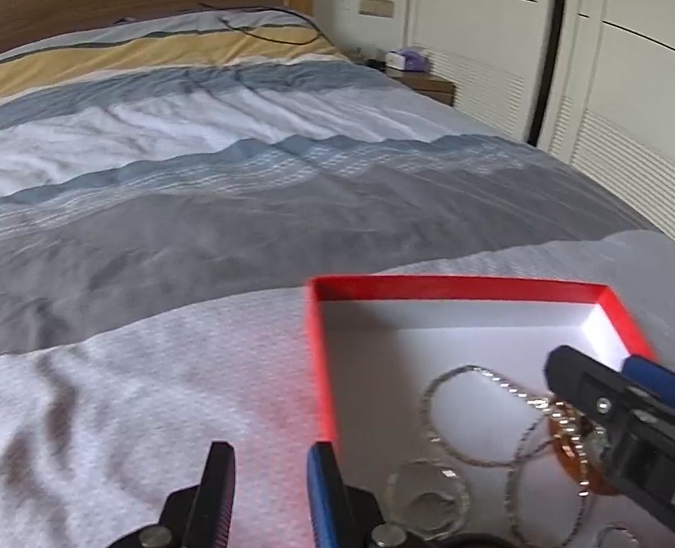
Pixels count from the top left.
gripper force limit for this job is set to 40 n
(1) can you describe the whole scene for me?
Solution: a bed with a striped grey, white, blue and yellow cover fills most of the view, with white slatted doors and a small wooden bedside table behind it. a red-rimmed box with a white inside sits at the front, holding chain-like jewellery and some ring-shaped pieces. black gripper parts show along the bottom and right edges.
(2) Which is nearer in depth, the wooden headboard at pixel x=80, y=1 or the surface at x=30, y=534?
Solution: The surface at x=30, y=534.
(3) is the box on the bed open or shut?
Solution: it's open
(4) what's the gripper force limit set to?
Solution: the gripper force limit is set to 40 n.
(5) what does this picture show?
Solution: it shows a red-edged box of jewellery-like items on a striped bed, with black gripper parts in front.
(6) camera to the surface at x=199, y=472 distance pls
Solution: Approx. 164 millimeters.
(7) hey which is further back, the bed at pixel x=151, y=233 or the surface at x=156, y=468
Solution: The bed at pixel x=151, y=233.
